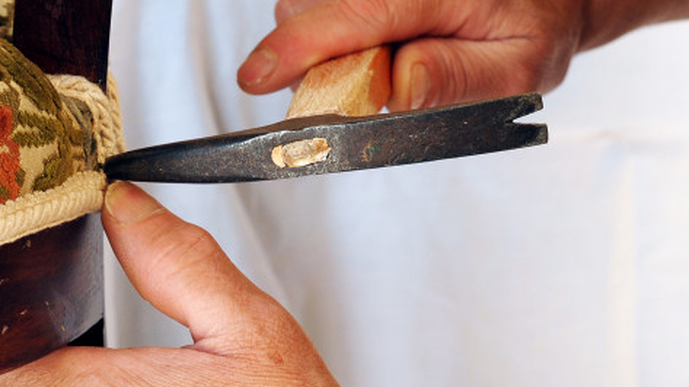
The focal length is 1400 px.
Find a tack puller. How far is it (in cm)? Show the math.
Position in the image: (338, 133)
Edges: (105, 163), (541, 105)
Size in the image = √((541 - 105)² + (163 - 105)²) = 440 px
True size ≈ 12.5 cm
Depth = focal length · true size / size in the image = 1400 · 12.5 / 440 = 39.8 cm
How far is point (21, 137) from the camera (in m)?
0.40
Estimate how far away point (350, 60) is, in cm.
55.7
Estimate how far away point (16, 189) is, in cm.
39.2
